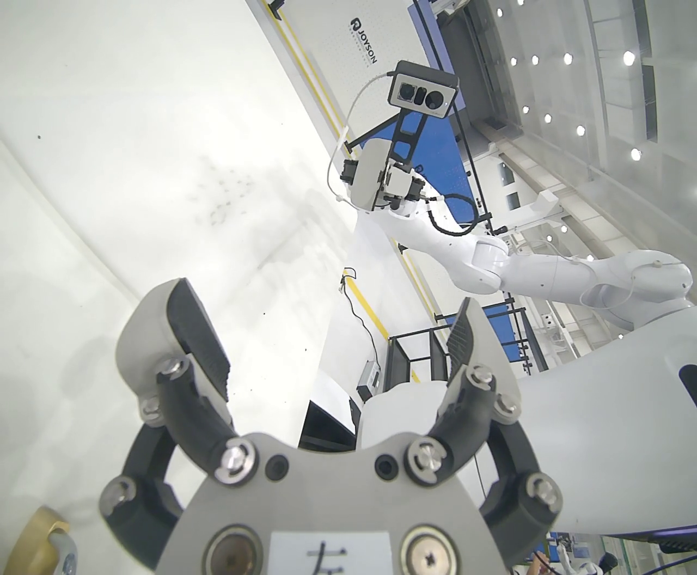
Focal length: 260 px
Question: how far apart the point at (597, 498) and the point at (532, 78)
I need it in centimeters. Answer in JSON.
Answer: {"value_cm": 827.4}

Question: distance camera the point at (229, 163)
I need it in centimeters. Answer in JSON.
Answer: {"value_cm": 31.8}

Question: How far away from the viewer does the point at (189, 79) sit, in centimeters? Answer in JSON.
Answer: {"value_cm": 29.0}

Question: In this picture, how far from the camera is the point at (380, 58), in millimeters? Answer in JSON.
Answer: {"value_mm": 2283}

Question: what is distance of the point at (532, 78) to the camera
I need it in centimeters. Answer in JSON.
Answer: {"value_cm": 545.7}

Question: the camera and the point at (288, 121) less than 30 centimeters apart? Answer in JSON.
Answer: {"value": false}

